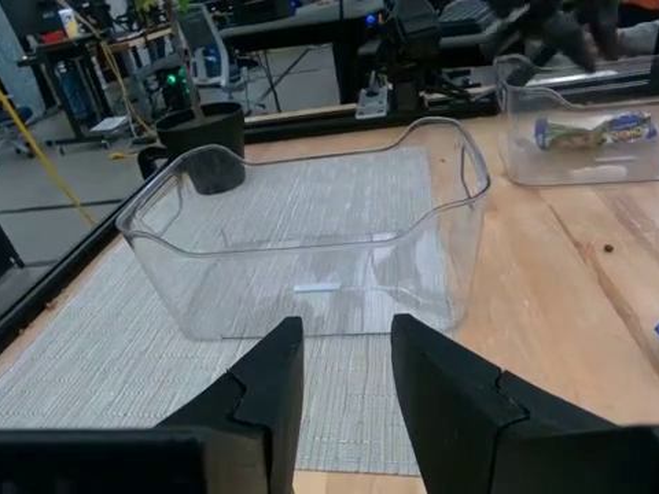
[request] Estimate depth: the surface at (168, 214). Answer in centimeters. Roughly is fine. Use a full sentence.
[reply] The distance from the camera to the surface at (168, 214) is 38 centimeters.
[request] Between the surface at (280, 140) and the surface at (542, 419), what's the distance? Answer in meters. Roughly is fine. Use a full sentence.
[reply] The segment joining the surface at (280, 140) and the surface at (542, 419) has a length of 0.73 meters.
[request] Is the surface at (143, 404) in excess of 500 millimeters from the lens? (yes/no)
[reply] No
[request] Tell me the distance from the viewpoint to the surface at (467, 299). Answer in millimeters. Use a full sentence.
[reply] The z-distance from the camera to the surface at (467, 299) is 326 millimeters.
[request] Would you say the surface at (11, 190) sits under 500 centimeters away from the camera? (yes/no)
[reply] Yes
